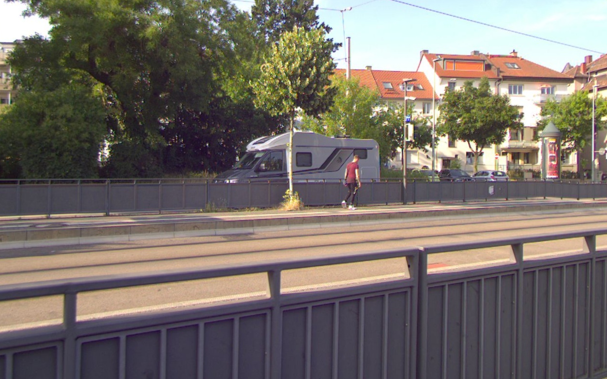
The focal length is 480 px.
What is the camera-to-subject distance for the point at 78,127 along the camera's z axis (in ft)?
61.4

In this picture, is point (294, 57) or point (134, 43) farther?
point (134, 43)

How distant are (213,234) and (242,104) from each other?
24419mm

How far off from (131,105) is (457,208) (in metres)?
15.6

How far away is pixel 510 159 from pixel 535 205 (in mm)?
50272

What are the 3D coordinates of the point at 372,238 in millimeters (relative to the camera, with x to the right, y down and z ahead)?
(1466, 1010, 10524)

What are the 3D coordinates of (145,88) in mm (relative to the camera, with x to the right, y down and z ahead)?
(-7539, -4623, 22167)

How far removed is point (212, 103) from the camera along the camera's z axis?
30976 millimetres

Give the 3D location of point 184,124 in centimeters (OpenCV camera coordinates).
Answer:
(-713, -372, 2812)

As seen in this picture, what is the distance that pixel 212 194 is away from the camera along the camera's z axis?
14.3 meters

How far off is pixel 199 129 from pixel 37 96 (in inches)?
433

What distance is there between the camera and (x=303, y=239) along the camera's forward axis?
10373 millimetres

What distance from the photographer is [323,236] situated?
34.7 feet

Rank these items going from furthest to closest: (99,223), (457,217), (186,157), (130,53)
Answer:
(186,157) → (130,53) → (457,217) → (99,223)

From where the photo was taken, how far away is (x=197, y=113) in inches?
1180

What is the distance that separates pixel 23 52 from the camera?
66.1 feet

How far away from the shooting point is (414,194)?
19007mm

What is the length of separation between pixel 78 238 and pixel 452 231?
8.49 meters

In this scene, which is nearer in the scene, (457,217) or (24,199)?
(24,199)

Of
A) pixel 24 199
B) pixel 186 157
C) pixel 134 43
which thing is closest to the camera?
pixel 24 199

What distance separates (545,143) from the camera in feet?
137

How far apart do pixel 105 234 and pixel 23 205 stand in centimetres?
323

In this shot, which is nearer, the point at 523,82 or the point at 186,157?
the point at 186,157
